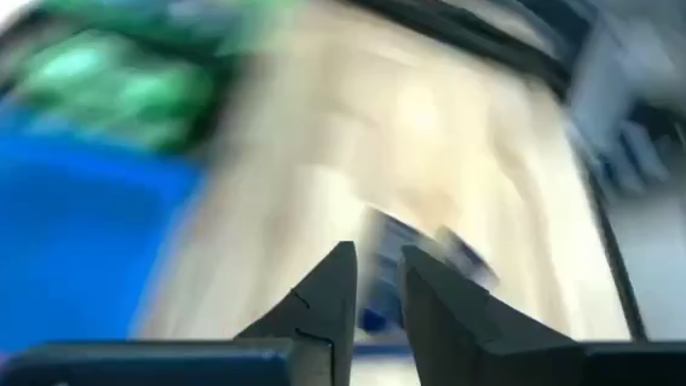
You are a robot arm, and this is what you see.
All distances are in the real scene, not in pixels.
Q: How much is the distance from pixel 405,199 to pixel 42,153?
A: 0.265 m
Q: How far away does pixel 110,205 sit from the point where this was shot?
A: 0.244 m
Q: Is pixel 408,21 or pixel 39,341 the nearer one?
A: pixel 39,341
